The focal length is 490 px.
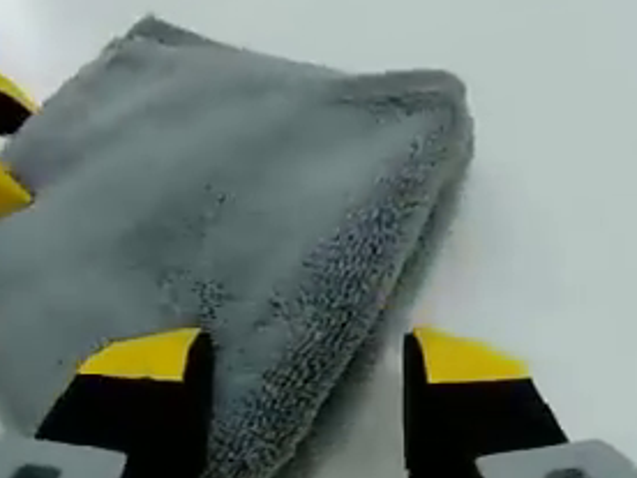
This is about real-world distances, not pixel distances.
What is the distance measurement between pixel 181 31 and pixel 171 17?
0.339ft

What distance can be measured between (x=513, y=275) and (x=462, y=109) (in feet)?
0.191

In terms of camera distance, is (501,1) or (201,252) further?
(501,1)

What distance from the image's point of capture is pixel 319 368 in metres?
0.117

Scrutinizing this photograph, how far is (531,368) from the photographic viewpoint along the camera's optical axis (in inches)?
5.41

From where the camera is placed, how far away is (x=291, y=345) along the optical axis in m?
0.116

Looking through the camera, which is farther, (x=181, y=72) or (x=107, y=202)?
(x=181, y=72)

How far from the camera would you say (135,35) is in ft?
0.684

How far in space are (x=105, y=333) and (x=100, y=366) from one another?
3.7 cm

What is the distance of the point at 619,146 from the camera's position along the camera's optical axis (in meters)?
0.173

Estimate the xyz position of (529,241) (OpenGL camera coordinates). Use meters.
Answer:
(0.073, -0.004, -0.161)

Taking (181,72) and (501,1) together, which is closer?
(181,72)

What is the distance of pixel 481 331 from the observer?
0.483ft

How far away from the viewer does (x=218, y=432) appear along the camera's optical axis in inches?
4.19

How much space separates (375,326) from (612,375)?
0.259ft

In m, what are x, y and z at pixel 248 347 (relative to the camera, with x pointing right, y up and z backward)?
(-0.017, -0.027, -0.118)

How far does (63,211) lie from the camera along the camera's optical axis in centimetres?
15.5

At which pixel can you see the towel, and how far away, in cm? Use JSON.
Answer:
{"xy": [220, 190], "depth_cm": 14.8}
